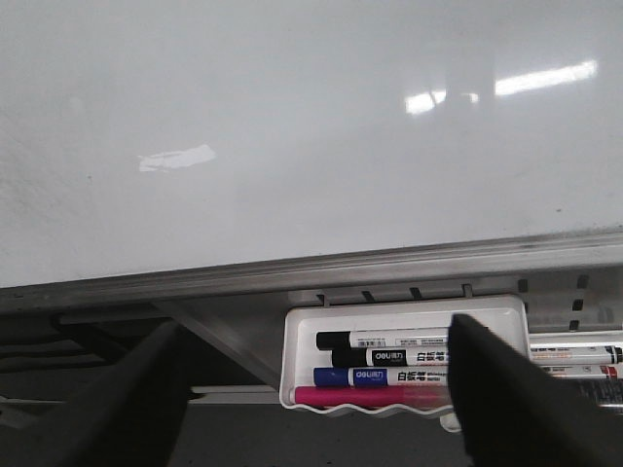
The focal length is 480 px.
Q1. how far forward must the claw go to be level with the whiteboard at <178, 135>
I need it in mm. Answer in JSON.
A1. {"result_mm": 183}

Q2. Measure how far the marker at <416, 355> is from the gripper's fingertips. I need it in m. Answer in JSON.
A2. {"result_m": 0.292}

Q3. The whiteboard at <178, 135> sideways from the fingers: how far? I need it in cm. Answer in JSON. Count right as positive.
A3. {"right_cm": -7.8}

